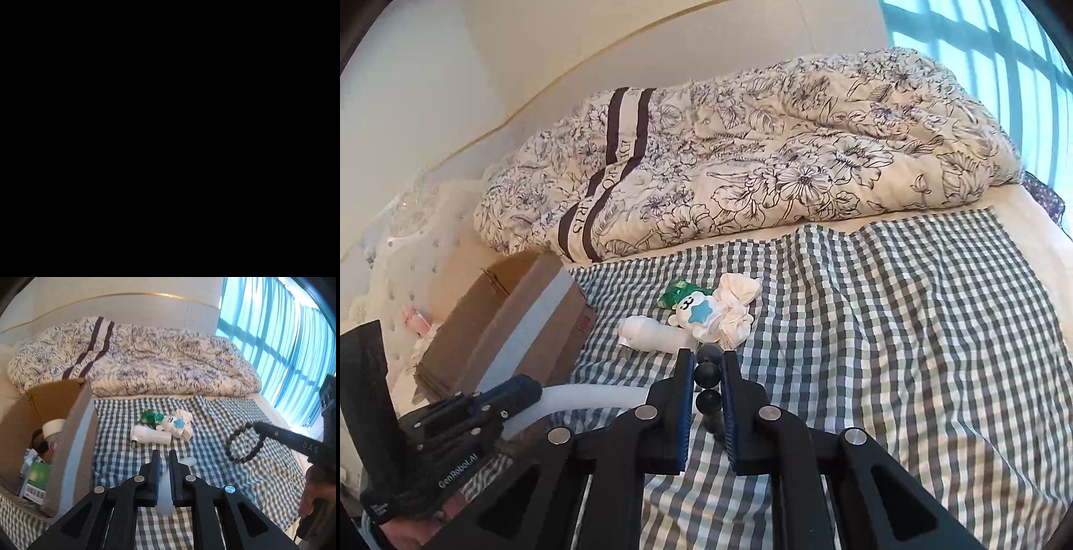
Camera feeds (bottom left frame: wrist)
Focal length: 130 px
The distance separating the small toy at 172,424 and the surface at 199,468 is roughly 12.2 cm.
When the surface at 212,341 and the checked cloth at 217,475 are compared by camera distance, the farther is the surface at 212,341.
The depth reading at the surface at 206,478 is 25.2 cm.
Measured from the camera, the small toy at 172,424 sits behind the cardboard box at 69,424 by 16.7 cm.
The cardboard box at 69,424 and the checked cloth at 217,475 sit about 30.4 cm from each other.
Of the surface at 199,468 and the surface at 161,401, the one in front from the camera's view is the surface at 199,468.
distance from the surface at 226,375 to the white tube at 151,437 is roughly 47.8 cm
